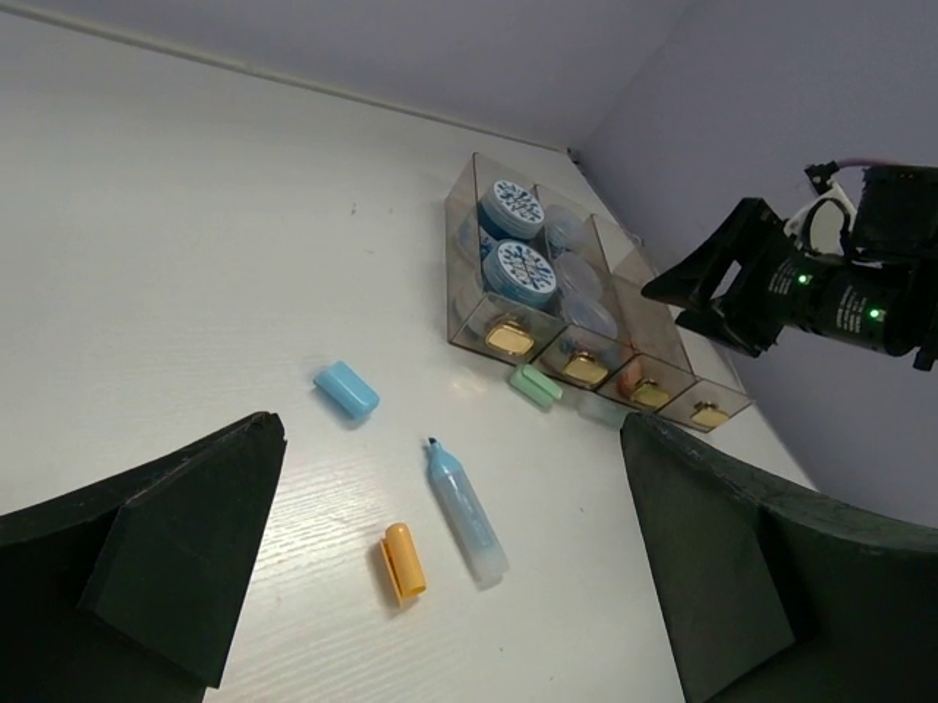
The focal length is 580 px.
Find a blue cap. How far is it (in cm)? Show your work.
Location: (340, 381)
Endpoints: (325, 369), (371, 410)
Span in the image = sqrt((371 - 325)^2 + (410 - 369)^2) = 62 px
Real span ≈ 4.1 cm
Distance = focal length * real span / span in the image = 580 * 4.1 / 62 = 38.4 cm
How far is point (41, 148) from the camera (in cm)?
39.1
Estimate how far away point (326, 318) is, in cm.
43.2
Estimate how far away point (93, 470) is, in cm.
28.6
